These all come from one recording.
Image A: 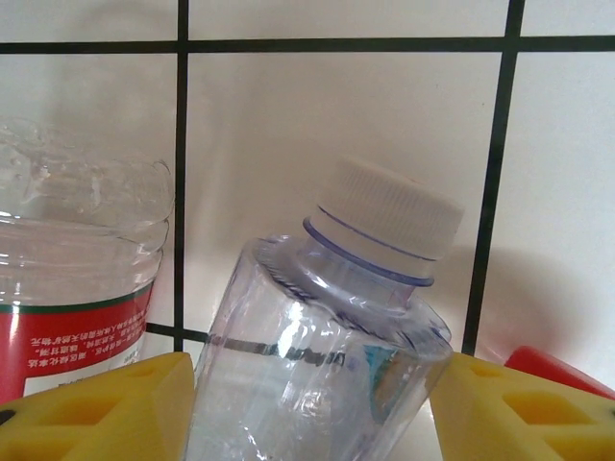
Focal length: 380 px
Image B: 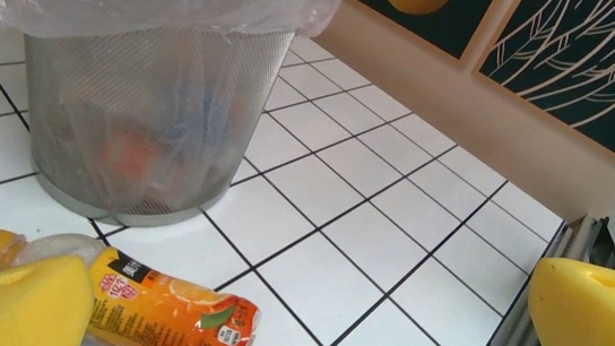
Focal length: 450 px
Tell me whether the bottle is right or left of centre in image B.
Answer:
Left
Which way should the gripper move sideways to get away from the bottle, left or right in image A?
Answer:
Right
